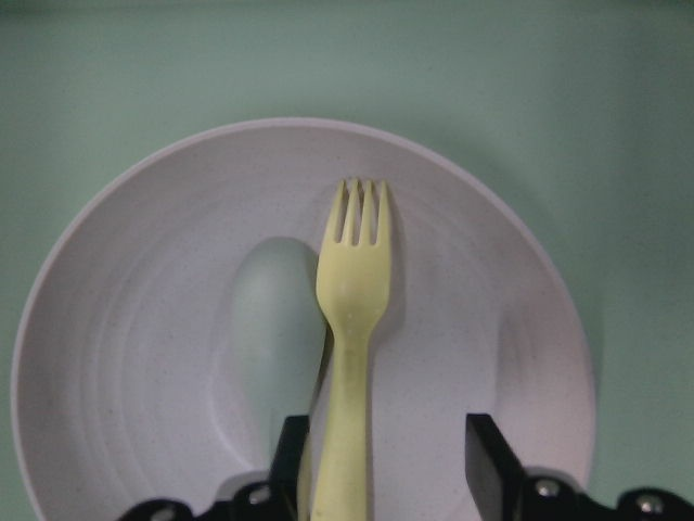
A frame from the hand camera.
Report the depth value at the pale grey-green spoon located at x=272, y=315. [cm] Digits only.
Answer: 17.6
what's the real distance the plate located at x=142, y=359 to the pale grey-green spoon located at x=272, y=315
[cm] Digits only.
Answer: 5.9
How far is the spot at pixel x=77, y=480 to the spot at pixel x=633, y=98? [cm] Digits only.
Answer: 25.3
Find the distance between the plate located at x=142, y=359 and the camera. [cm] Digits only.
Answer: 19.4
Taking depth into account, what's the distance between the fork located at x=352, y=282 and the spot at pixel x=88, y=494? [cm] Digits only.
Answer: 13.5
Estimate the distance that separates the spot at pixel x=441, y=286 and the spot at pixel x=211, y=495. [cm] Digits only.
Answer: 12.3
